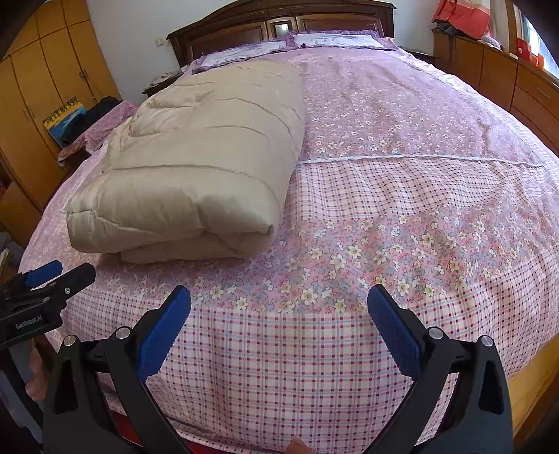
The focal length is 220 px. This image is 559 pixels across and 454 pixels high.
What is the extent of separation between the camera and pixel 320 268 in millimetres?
156

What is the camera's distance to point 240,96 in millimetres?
175

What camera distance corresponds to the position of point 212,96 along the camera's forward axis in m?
0.180

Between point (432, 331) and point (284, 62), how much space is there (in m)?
1.027

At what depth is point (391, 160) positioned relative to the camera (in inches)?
8.37

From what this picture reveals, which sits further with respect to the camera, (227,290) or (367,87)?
(367,87)

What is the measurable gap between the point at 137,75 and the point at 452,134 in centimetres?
261.5

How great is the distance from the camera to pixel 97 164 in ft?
1.537

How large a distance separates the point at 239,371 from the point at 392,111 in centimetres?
40.8

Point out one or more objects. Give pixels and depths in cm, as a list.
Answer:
- pink flowered bedspread [402, 195]: 17.7 cm

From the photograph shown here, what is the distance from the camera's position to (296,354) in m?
0.125

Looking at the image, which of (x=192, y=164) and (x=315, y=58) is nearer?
(x=192, y=164)

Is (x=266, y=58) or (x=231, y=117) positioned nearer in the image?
(x=231, y=117)

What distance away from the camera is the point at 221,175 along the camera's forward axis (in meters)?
0.129

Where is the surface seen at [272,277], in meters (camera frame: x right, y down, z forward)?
(-0.004, 0.037, 0.160)

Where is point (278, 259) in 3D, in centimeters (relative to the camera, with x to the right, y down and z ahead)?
(0.0, 2.4, 16.8)

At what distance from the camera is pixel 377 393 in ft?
0.319

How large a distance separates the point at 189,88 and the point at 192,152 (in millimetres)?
133
